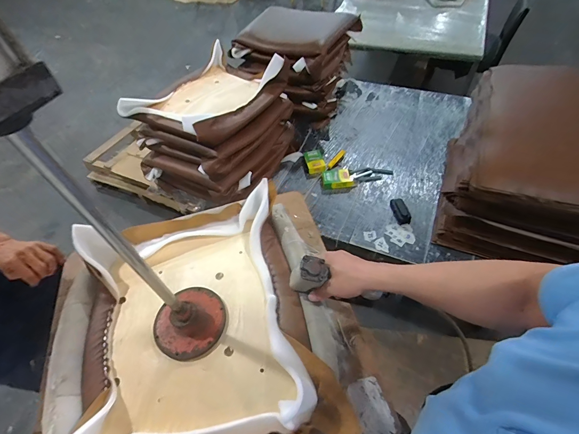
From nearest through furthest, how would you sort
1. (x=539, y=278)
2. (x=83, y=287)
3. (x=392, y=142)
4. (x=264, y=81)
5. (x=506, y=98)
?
(x=539, y=278) < (x=83, y=287) < (x=506, y=98) < (x=264, y=81) < (x=392, y=142)

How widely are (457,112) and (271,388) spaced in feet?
4.84

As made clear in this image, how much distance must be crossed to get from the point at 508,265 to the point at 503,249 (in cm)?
69.6

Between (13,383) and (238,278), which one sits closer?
(238,278)

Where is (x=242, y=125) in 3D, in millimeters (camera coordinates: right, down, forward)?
(-165, -326, 1106)

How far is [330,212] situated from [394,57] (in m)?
1.62

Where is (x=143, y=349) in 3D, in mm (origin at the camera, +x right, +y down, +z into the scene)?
(-297, 270, 636)

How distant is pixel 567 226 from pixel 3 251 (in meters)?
1.31

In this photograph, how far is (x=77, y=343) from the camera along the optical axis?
2.090 feet

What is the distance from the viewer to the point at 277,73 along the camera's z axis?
1208 millimetres

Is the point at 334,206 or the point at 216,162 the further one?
the point at 334,206

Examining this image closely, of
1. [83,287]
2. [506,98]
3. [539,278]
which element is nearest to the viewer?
[539,278]

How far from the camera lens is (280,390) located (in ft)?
1.84

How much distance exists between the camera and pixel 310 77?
1355mm

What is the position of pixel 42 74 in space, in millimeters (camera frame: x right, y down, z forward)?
(-194, -112, 245)

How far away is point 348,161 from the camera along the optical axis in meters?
1.38

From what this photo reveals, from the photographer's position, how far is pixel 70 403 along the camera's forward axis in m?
0.57

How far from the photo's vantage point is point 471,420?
28.1cm

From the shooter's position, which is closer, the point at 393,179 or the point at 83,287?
the point at 83,287

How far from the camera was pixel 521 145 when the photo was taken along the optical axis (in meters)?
0.87

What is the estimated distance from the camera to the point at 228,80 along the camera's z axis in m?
1.30

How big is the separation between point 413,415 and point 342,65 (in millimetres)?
1645

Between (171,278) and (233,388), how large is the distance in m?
0.28
